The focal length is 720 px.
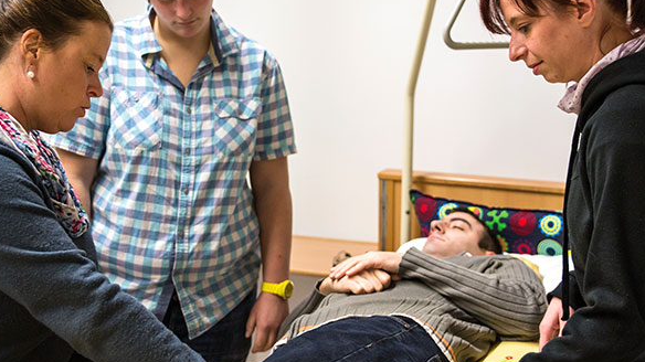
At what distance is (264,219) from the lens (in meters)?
1.94

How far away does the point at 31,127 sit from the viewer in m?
1.10

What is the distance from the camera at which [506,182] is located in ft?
8.58

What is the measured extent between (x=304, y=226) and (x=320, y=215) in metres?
0.10

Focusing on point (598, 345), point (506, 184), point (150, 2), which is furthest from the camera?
point (506, 184)

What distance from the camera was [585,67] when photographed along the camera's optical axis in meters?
1.10

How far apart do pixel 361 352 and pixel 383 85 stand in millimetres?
1608

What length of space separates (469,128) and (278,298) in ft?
4.17

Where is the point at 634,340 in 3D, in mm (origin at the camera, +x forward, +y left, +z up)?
(939, -414, -212)

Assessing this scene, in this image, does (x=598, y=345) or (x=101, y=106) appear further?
(x=101, y=106)

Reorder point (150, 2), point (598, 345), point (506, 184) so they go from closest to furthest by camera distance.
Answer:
point (598, 345)
point (150, 2)
point (506, 184)

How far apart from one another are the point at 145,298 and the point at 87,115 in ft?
1.54

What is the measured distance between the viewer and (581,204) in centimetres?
104

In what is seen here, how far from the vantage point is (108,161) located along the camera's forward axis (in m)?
1.77

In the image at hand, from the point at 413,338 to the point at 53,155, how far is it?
92cm

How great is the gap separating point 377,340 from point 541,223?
1.05 metres

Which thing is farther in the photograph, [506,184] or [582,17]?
[506,184]

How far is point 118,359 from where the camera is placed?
97 cm

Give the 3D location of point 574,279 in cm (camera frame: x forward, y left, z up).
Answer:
(120, -43, -17)

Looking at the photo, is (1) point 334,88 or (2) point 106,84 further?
(1) point 334,88

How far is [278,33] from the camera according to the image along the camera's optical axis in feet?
10.1

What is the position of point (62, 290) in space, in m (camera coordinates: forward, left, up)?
(0.93, 0.33, -0.14)

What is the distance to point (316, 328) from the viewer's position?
1.67 metres
